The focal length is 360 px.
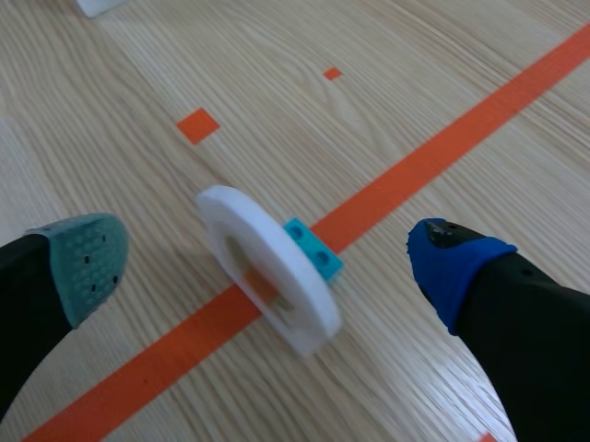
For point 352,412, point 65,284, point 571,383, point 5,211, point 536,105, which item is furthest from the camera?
point 536,105

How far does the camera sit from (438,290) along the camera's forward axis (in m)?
0.098

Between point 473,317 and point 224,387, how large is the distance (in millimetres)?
108

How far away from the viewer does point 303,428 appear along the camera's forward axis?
14.4 cm

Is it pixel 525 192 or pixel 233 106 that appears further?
pixel 233 106

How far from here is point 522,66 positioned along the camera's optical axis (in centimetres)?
23.1

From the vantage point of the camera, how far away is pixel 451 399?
0.148 m

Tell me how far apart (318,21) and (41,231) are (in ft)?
0.754

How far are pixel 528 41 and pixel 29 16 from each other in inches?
13.76

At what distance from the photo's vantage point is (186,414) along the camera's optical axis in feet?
0.480

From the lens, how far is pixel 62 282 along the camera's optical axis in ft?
0.279

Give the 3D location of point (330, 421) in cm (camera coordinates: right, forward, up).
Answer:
(1.2, 14.5, -8.2)

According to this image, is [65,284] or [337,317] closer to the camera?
[65,284]

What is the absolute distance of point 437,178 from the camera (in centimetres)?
19.5

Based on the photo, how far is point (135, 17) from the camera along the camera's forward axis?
0.254 metres

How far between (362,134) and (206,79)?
0.345ft

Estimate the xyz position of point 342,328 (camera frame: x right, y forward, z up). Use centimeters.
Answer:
(1.9, 16.1, -4.9)
